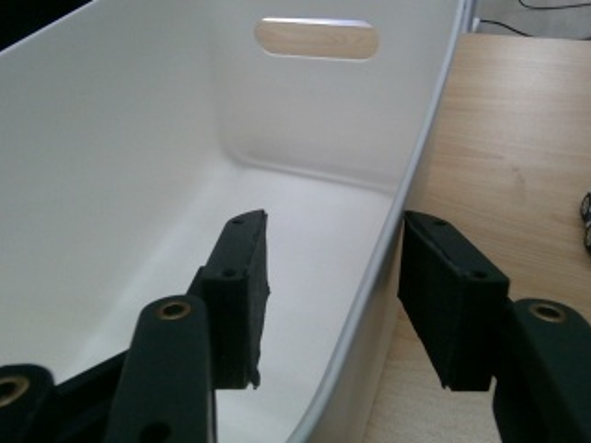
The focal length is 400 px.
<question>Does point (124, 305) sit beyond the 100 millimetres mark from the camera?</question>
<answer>Yes.</answer>
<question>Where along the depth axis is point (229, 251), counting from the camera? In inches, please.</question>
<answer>Its depth is about 3.3 inches.</answer>
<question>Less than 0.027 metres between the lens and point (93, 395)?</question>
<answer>No.</answer>
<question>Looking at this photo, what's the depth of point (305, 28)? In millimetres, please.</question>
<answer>Depth: 516 millimetres.</answer>
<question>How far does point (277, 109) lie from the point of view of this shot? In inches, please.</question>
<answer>Depth: 11.6 inches.</answer>
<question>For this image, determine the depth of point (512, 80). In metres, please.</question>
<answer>Looks like 0.377 metres.</answer>
